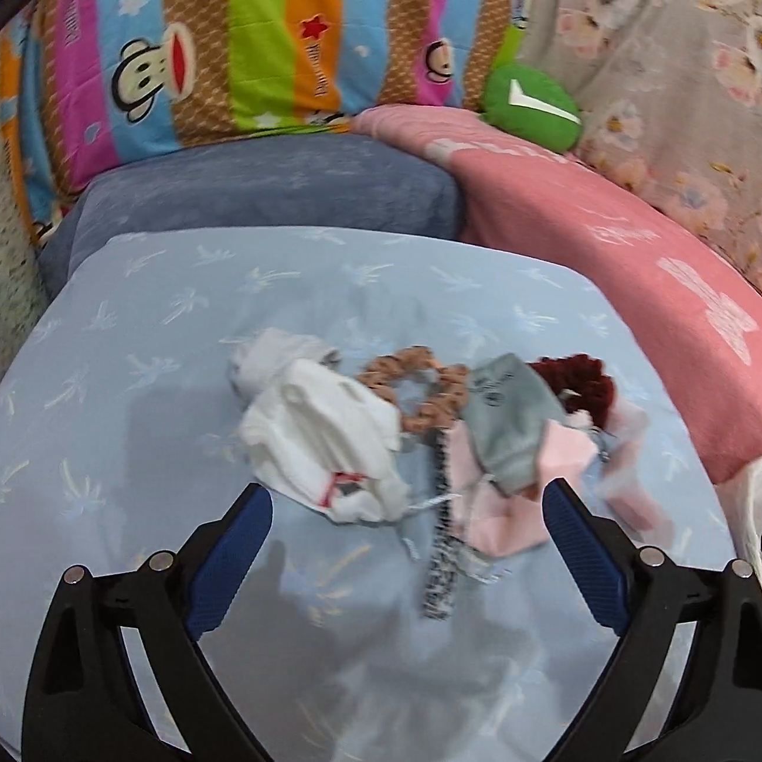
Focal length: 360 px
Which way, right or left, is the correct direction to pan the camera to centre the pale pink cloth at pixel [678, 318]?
right
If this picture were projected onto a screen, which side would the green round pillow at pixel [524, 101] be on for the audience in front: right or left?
right
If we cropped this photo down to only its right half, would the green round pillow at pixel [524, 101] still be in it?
yes
